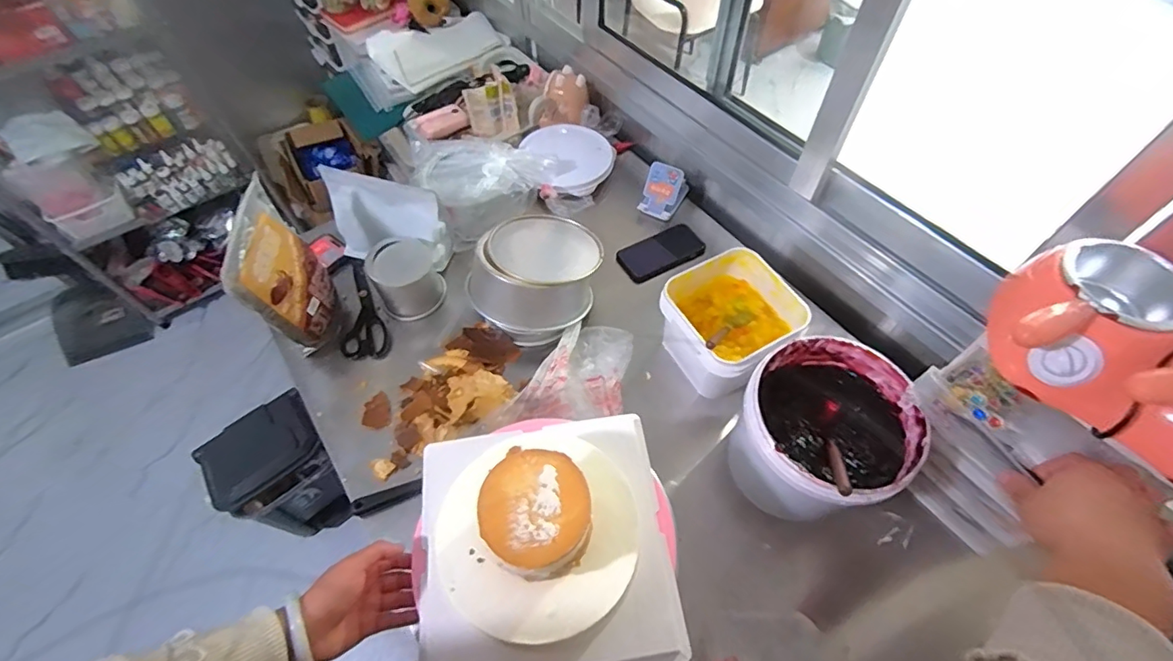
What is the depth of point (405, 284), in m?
0.834
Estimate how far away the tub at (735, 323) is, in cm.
79.6
